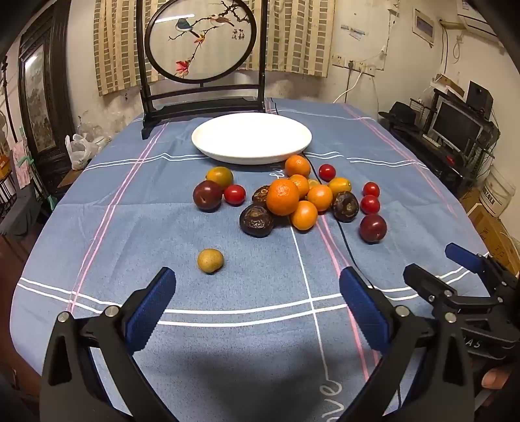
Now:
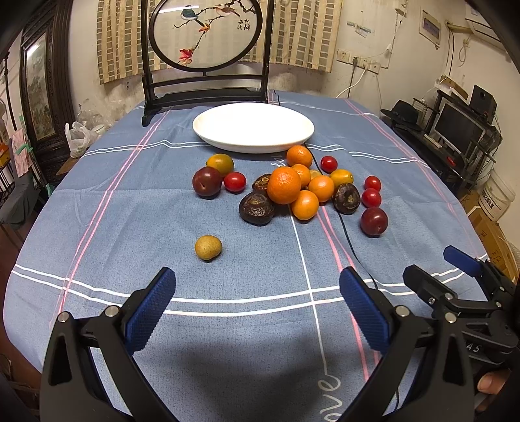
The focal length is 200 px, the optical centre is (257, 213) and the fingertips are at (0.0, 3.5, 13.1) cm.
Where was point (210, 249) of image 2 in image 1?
[213, 262]
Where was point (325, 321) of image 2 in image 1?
[326, 328]
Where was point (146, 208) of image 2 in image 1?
[148, 222]
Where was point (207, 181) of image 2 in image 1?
[207, 195]
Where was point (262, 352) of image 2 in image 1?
[265, 360]
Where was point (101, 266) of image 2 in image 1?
[107, 280]
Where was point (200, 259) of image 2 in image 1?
[202, 271]
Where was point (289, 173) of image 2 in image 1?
[287, 185]
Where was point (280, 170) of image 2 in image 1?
[278, 183]
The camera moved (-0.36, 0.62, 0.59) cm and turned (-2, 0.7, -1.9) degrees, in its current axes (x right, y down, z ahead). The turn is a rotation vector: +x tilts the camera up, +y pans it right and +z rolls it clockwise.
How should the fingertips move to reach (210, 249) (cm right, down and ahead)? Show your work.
Same point in image 1: (213, 262)
Lens distortion: small
Without the rotation = (213, 262) rotated by (2, -0.7, 1.9) degrees = (209, 253)
Parallax in y = 253 - 249 = 4 px, too small to triangulate
Estimated depth ~ 19.6 cm
Right of the camera = (x - centre x) * depth / focal length = (210 - 257) * 19.6 / 200 = -4.6 cm
Down from the camera = (y - centre y) * depth / focal length = (249 - 213) * 19.6 / 200 = 3.5 cm
Offset = (right, down, depth) - fingertips = (-4.6, 3.5, 19.6) - (0.0, 3.5, 13.1) = (-4.6, 0.0, 6.5) cm
Would the fingertips close on that exact spot? no
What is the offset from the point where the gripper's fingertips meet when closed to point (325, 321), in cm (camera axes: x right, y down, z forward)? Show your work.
Same point in image 1: (326, 328)
Lens distortion: too large to triangulate
Estimated depth ~ 16.4 cm
Right of the camera ~ 6.6 cm
Down from the camera ~ 10.3 cm
Offset = (right, down, depth) - fingertips = (6.6, 10.3, 16.4) - (0.0, 3.5, 13.1) = (6.6, 6.8, 3.3) cm
Would the fingertips close on that exact spot? no
